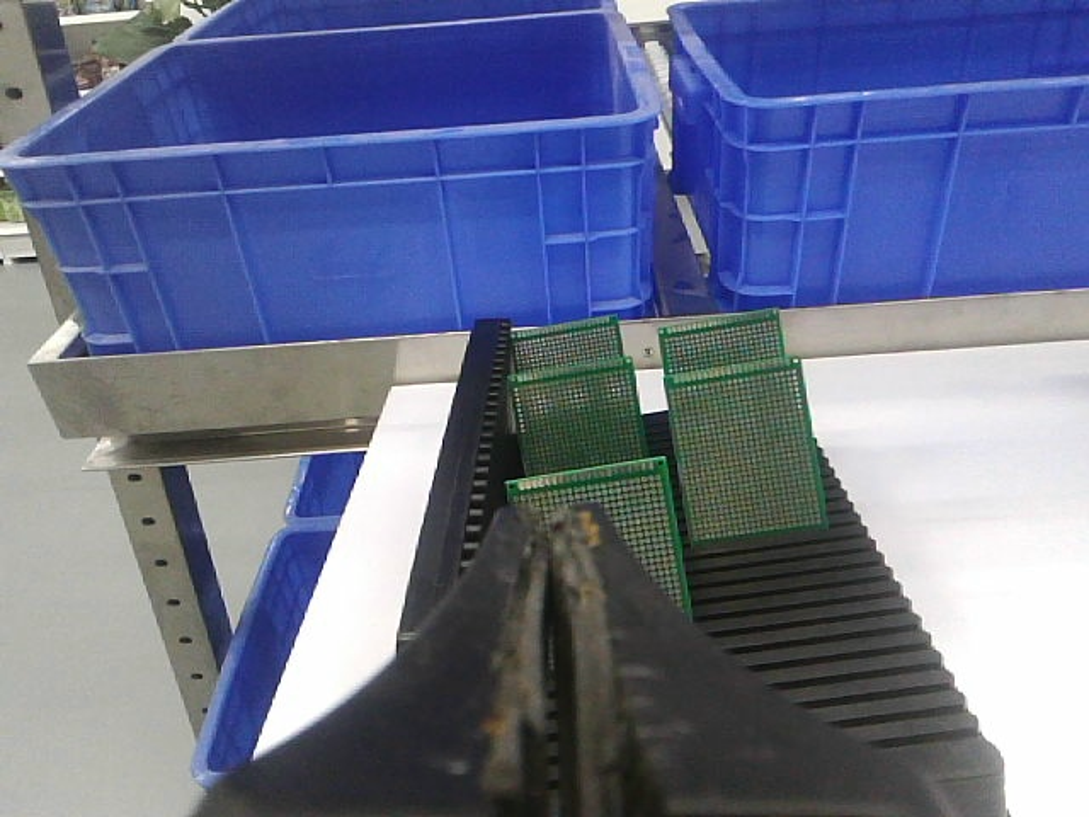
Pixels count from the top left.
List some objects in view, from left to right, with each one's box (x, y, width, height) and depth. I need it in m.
1. blue plastic bin: [0, 14, 659, 338], 0.536 m
2. metal shelf frame: [0, 0, 1089, 732], 0.622 m
3. metal shelf frame: [0, 0, 78, 320], 0.652 m
4. blue plastic bin: [191, 528, 144, 258], 0.915 m
5. black slotted rack: [402, 323, 604, 494], 0.316 m
6. blue plastic bin: [670, 0, 419, 308], 0.529 m

